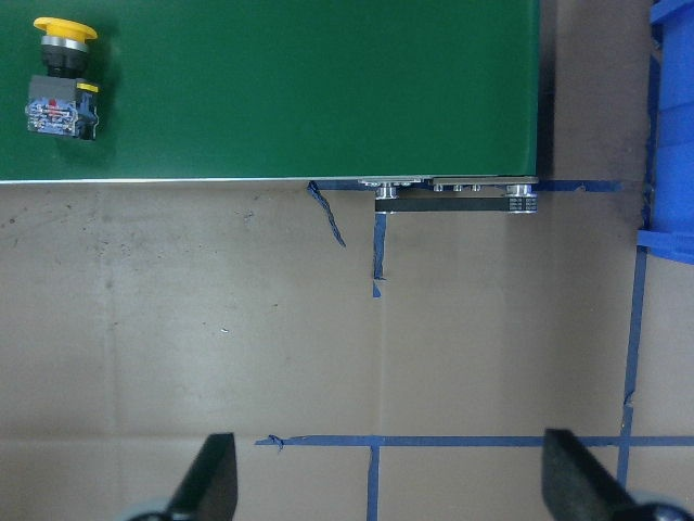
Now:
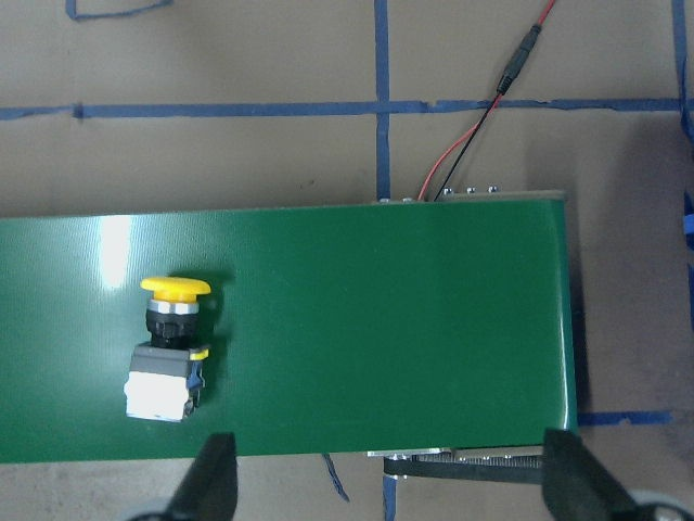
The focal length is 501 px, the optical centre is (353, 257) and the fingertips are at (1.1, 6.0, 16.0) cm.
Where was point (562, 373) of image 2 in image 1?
[526, 121]
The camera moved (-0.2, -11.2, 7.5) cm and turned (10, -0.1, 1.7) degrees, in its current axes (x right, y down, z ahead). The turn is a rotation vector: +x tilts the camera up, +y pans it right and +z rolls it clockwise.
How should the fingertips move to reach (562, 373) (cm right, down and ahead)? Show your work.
In image 1: (526, 121)
Lens distortion: small
Corrected for the turn = (526, 121) rotated by (-10, 0.1, -1.7) degrees = (519, 207)
Parallax in y = 207 - 373 = -166 px
Pixels from centre = 207 - 257 = -50 px
Depth = (focal length * move down - pixels from centre * move ahead) / parallax = (501 * (-11.2) - (-50) * 7.5) / (-166) = (-5611.2 - (-375)) / (-166) = -5236.2 / (-166) = 31.5 cm
Right of the camera = (x - centre x) * depth / focal length = (562 - 353) * 31.5 / 501 = 13.1 cm
Down from the camera = (y - centre y) * depth / focal length = (373 - 257) * 31.5 / 501 = 7.3 cm
From the fingertips = (right, down, depth) - fingertips = (13.1, 7.3, 31.5) - (1.1, 6.0, 16.0) = (12.0, 1.3, 15.5) cm
Between the fingers? no
